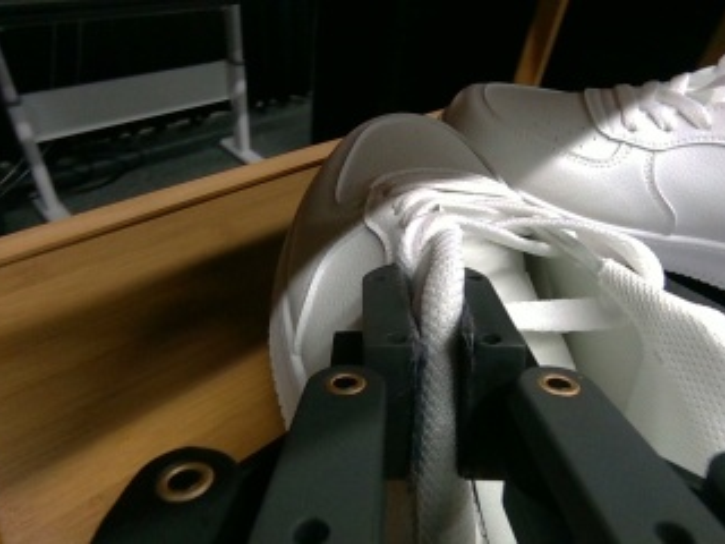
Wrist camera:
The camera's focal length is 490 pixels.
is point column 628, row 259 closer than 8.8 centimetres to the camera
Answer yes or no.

no

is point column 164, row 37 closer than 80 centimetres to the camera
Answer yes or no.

no

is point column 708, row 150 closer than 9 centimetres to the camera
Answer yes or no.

no

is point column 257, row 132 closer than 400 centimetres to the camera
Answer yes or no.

yes

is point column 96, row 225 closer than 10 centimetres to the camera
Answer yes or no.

no

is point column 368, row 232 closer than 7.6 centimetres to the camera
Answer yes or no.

no

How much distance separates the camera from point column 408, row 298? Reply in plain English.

The depth is 9.8 centimetres.

